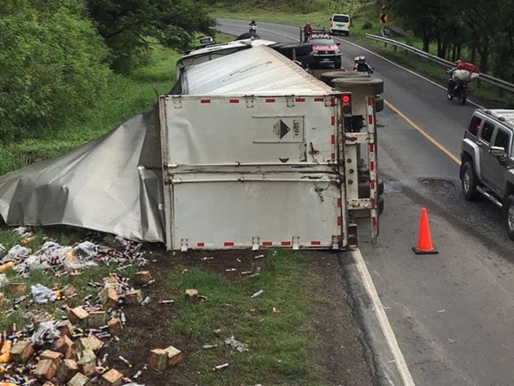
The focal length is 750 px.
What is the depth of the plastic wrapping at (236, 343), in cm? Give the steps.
Edge pixels: (225, 338), (246, 351)
True size ≈ 27.2 cm
Apparent size = sqrt((246 - 225)^2 + (351 - 338)^2) = 25 px
Distance = focal length * true size / apparent size = 750 * 27.2 / 25 = 816.0 cm
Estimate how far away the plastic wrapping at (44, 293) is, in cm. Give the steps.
Edge pixels: (30, 293), (55, 294)
True size ≈ 30.2 cm
Apparent size = sqrt((55 - 30)^2 + (294 - 293)^2) = 25 px
Distance = focal length * true size / apparent size = 750 * 30.2 / 25 = 906.0 cm
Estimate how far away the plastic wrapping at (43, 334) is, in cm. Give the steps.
Edge pixels: (31, 336), (60, 336)
True size ≈ 31.0 cm
Apparent size = 60 - 31 = 29 px
Distance = focal length * true size / apparent size = 750 * 31.0 / 29 = 801.7 cm
